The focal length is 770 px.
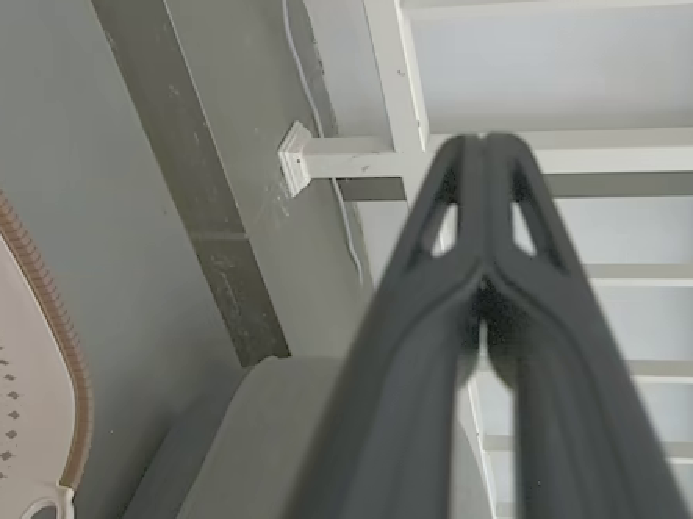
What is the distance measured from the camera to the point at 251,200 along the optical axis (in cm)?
91.4

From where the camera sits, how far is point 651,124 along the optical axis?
1.102 m

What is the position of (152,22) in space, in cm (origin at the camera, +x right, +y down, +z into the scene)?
(-18.8, -23.0, 74.6)

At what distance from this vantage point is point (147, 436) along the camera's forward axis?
34.45 inches

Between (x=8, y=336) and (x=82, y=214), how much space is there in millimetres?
236

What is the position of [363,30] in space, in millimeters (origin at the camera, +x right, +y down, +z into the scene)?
(24, -342, 1119)

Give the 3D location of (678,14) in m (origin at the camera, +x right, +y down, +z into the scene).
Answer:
(0.456, -0.333, 0.972)

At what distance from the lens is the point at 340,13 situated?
1.101m

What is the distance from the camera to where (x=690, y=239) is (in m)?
1.171

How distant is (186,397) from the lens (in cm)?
94.5

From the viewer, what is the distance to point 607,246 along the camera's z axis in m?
1.220

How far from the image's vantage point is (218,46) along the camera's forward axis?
0.828 metres

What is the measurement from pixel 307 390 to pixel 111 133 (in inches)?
12.67

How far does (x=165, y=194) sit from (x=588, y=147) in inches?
19.27

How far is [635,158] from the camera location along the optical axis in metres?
0.872

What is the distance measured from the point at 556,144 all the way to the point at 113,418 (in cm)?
55.6
